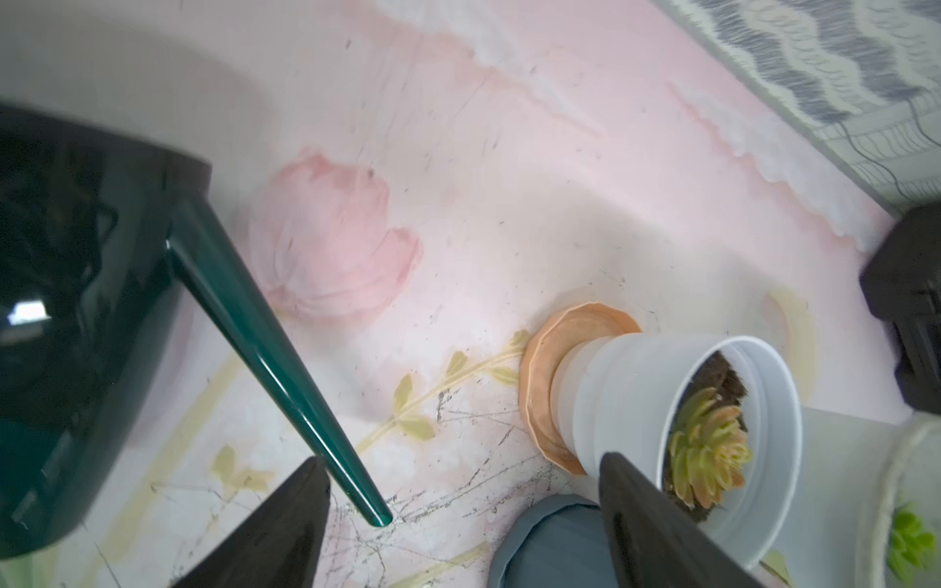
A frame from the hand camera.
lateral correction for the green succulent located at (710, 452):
5 inches to the right
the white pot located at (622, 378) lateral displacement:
4 inches to the right
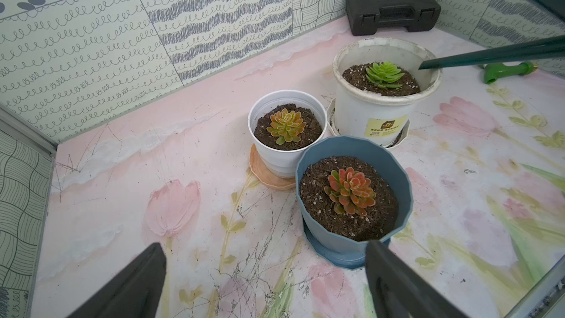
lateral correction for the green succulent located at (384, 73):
8 inches to the right
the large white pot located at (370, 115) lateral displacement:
7 inches to the right
